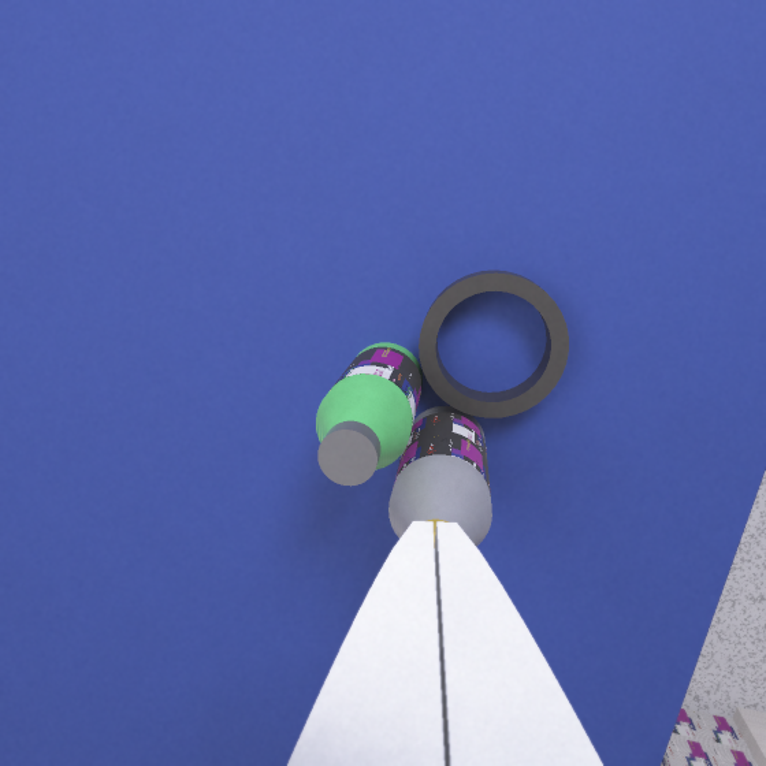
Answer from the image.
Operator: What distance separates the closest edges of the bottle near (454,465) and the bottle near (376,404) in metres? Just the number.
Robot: 0.01
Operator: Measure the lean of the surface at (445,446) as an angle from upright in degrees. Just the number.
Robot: 0
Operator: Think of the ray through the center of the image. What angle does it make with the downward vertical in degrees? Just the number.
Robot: 17
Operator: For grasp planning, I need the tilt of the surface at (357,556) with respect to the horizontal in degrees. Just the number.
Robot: 0
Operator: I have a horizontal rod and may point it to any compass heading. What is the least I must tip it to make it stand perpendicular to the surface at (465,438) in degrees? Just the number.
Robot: 0
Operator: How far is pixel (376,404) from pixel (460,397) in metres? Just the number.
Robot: 0.11
